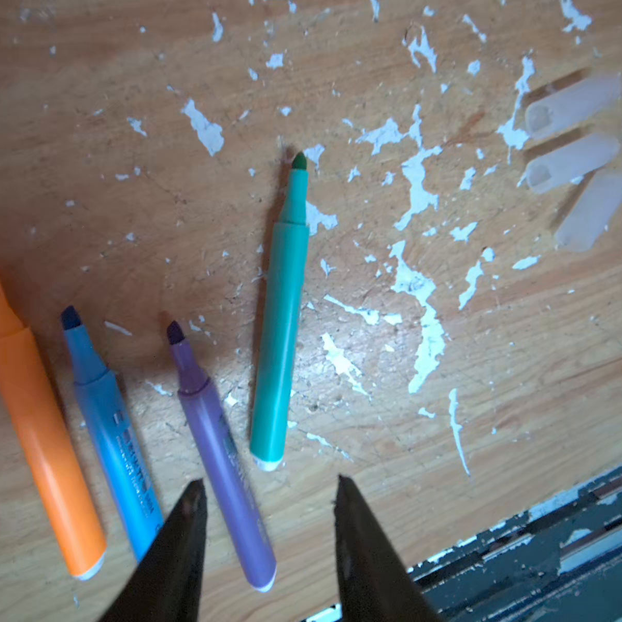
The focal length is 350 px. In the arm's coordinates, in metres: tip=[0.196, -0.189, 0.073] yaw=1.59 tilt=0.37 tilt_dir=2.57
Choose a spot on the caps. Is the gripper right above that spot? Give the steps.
Caps: pixel (571, 161)
Where the gripper would land: (230, 397)
Error right in the image: about 0.159 m
Error up in the image: about 0.099 m
Image right, in the arm's axes = (cos(yaw), sin(yaw)) = (cos(1.59), sin(1.59)) = (-0.019, 1.000)
Image up, in the arm's axes = (-sin(yaw), cos(yaw)) = (-1.000, -0.019)
Move = error right * image right + error up * image up = 0.159 * (-0.019, 1.000) + 0.099 * (-1.000, -0.019) = (-0.102, 0.157) m
Target = tip + move = (0.196, -0.189) + (-0.102, 0.157) = (0.094, -0.032) m
Length of the move = sqrt((-0.102)^2 + 0.157^2) = 0.187 m
Lined up (within 0.02 m)? 0.187 >= 0.02, so no
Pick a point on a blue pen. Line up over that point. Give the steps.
Blue pen: pixel (109, 420)
Where the gripper would land: (230, 397)
Error right in the image: about -0.048 m
Error up in the image: about 0.002 m
Image right, in the arm's axes = (cos(yaw), sin(yaw)) = (cos(1.59), sin(1.59)) = (-0.019, 1.000)
Image up, in the arm's axes = (-sin(yaw), cos(yaw)) = (-1.000, -0.019)
Move = error right * image right + error up * image up = -0.048 * (-0.019, 1.000) + 0.002 * (-1.000, -0.019) = (-0.001, -0.048) m
Target = tip + move = (0.196, -0.189) + (-0.001, -0.048) = (0.195, -0.237) m
Length of the move = sqrt((-0.001)^2 + (-0.048)^2) = 0.048 m
Lined up to begin with (within 0.02 m)? 0.048 >= 0.02, so no
